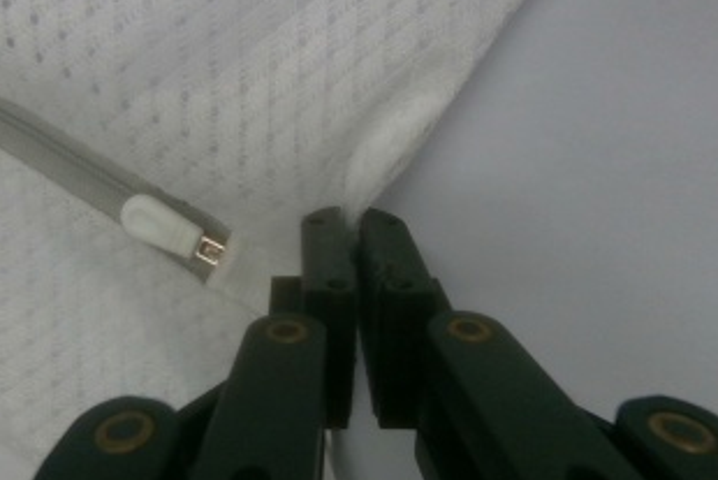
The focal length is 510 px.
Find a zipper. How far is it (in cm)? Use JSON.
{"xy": [160, 219], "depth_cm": 12.5}
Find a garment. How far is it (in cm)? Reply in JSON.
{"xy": [246, 63], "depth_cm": 12.6}
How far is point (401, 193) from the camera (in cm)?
10.9
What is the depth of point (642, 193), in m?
0.112
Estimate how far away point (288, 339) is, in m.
0.068
